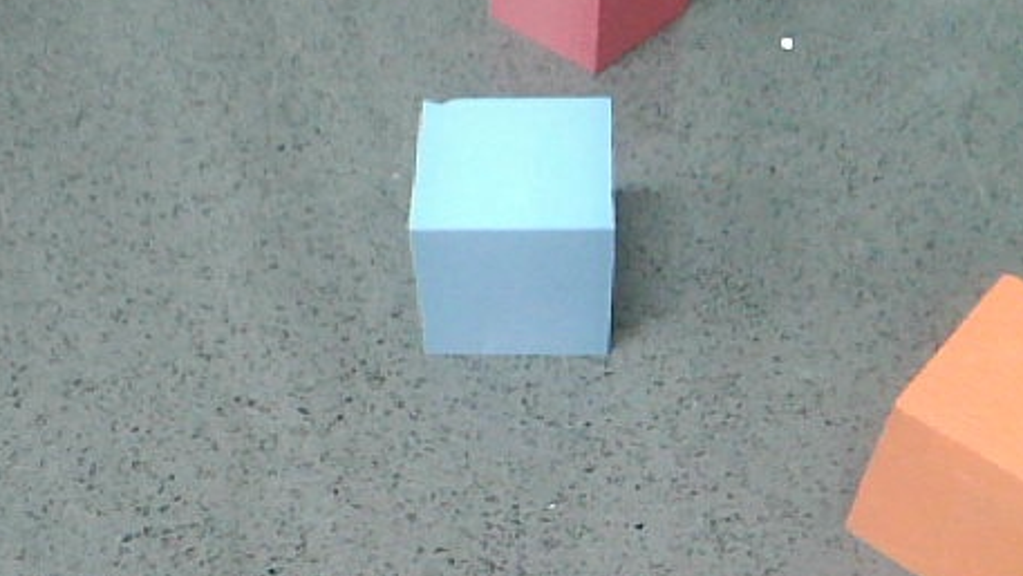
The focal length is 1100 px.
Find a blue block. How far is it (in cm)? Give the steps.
Pixel: (511, 200)
Endpoints: (512, 99), (512, 352)
Size in pixels = 352 - 99 = 253 px
True size ≈ 8.2 cm
Distance = focal length · true size / size in pixels = 1100 · 8.2 / 253 = 35.7 cm
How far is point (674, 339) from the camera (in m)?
0.372
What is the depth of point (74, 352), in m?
0.372
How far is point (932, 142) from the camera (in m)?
0.427
